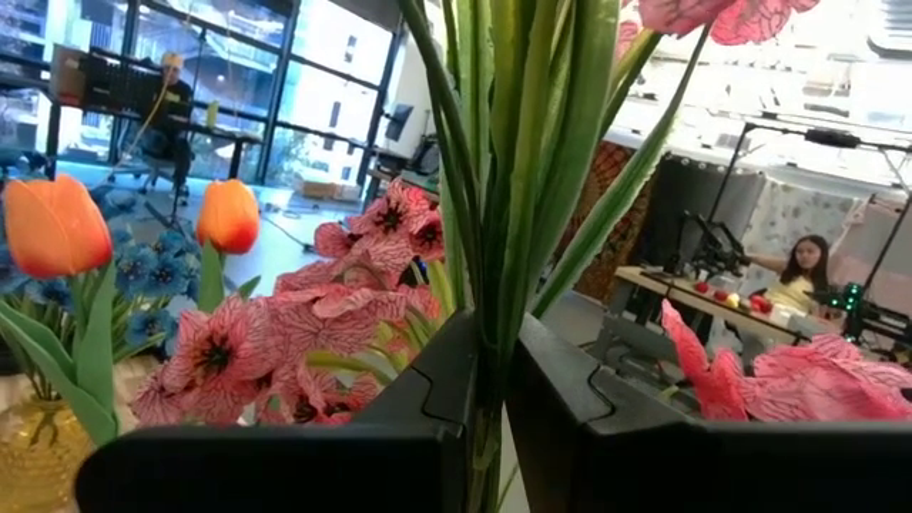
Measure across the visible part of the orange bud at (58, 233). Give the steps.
Physical size ≈ 4.3 cm
Opposite edges: (52, 181), (63, 276)
Size in pixels = √((63 - 52)² + (276 - 181)²) = 96 px
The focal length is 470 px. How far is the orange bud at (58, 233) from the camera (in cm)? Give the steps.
Distance from the camera = focal length · physical size / size in pixels = 470 · 4.3 / 96 = 21.1 cm
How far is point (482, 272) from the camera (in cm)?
9.2
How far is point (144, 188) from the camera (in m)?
4.00
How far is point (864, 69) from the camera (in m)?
3.65
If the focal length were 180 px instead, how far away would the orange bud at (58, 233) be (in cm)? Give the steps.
Distance from the camera = focal length · physical size / size in pixels = 180 · 4.3 / 96 = 8.1 cm
